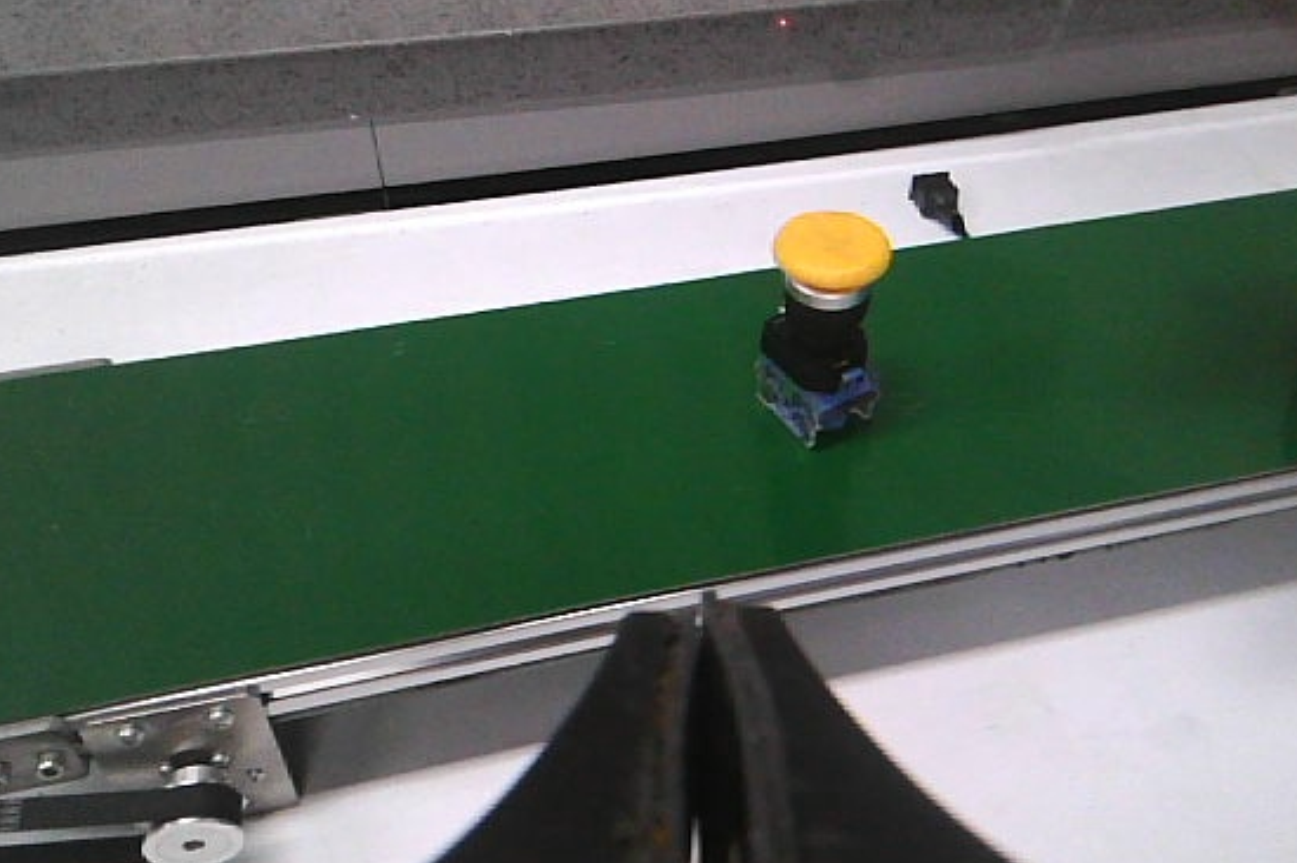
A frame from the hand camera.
the yellow button at (824,248) measured width (cm): 4
the yellow button at (824,248) depth (from camera) (cm): 35
